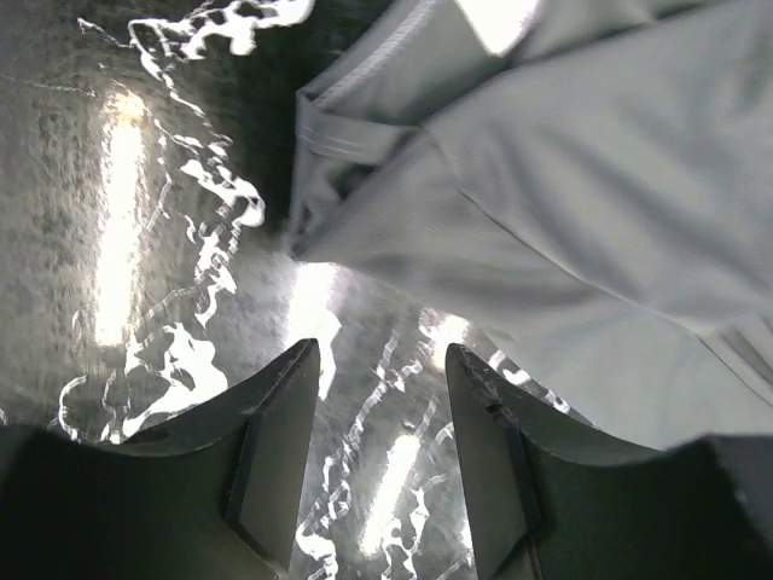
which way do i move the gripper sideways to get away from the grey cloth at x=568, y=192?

left

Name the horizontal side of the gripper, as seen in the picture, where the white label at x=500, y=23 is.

right

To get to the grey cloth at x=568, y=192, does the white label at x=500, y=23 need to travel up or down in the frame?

down

